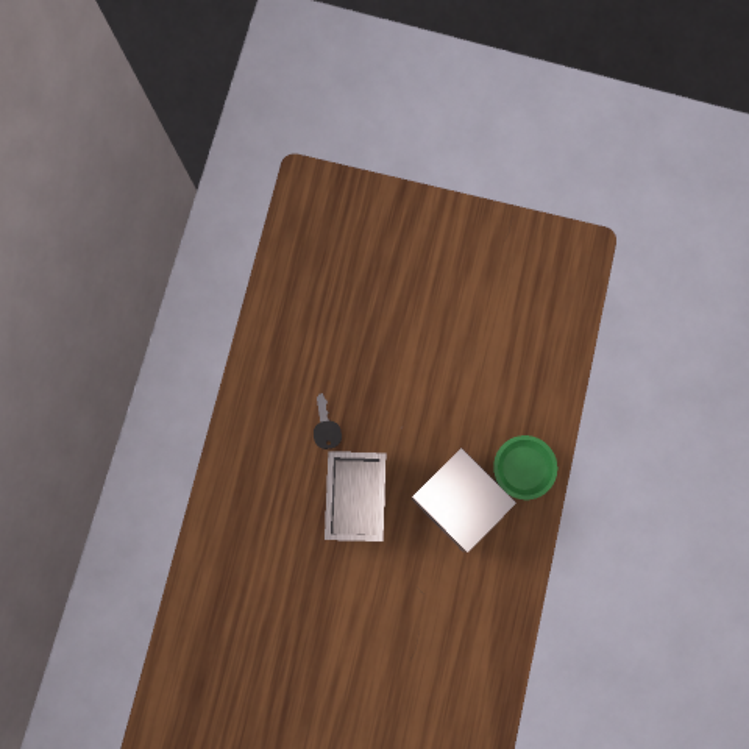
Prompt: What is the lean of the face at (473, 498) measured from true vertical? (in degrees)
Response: Around 90 deg.

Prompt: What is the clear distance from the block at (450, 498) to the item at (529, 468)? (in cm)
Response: Around 0.5 centimeters.

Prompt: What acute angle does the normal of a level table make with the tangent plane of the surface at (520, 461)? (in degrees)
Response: Around 90 deg.

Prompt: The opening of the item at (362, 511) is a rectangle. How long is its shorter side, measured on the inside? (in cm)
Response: Around 3.8 centimeters.

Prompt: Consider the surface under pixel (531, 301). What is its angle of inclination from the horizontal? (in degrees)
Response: Around 0 deg.

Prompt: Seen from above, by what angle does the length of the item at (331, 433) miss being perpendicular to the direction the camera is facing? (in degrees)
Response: Around 81 deg.

